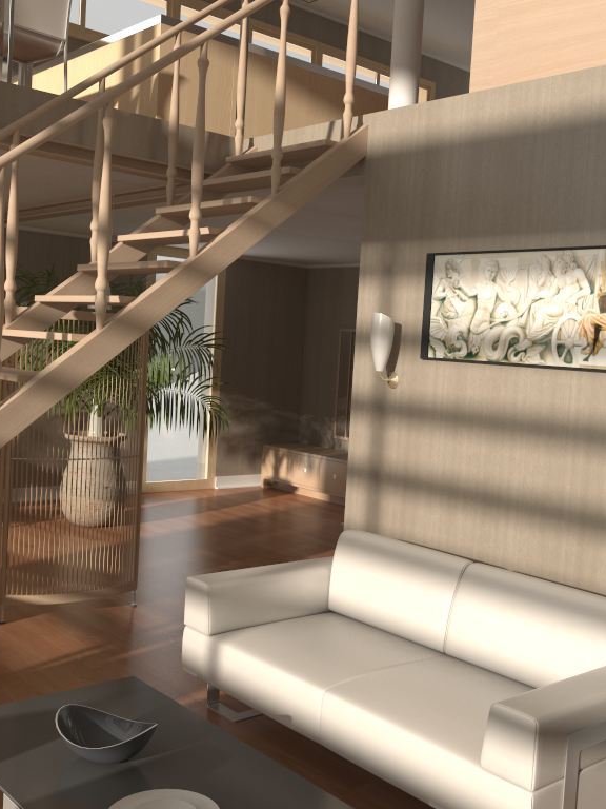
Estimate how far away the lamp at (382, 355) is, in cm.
443.4
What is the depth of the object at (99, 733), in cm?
272.5
